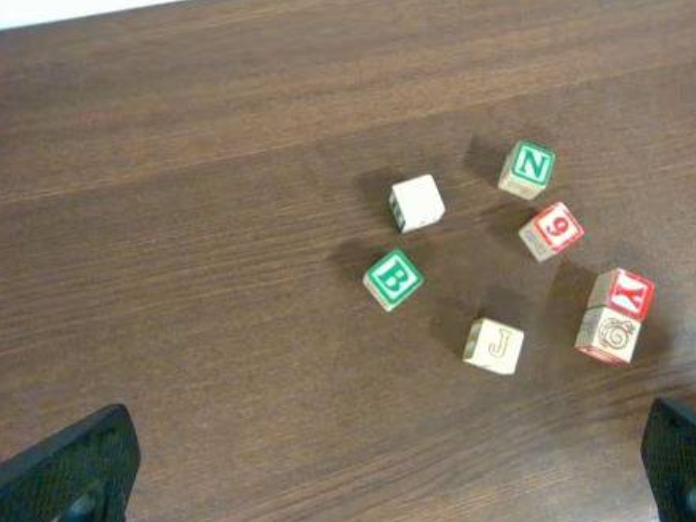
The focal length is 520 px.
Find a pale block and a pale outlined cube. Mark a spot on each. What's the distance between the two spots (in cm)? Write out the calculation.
Pale block: at (494, 340), depth ≈ 35.8 cm
Pale outlined cube: at (525, 174), depth ≈ 39.3 cm
Offset in the image plane ≈ 12.3 cm
Depth offset = 39.3 - 35.8 = 3.5 cm
Total distance = sqrt(offset in the image plane^2 + depth offset^2) = sqrt(12.3^2 + 3.5^2) = 12.8 cm
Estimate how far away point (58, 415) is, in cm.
34.4
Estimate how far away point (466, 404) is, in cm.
37.5
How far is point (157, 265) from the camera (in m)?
0.377
